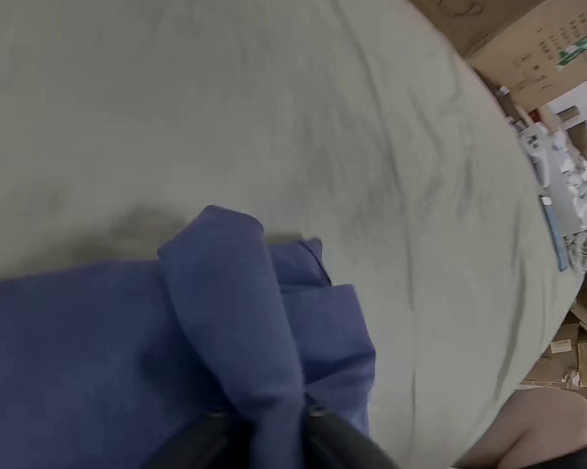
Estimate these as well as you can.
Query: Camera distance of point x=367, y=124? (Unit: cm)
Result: 24.0 cm
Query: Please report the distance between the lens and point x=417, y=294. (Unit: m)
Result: 0.199 m
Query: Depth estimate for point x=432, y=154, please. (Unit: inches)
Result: 10.8 in
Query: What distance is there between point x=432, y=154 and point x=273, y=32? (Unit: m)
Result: 0.202 m
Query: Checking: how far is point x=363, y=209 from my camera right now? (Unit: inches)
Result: 7.9 in
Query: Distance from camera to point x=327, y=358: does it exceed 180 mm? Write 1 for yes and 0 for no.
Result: 0
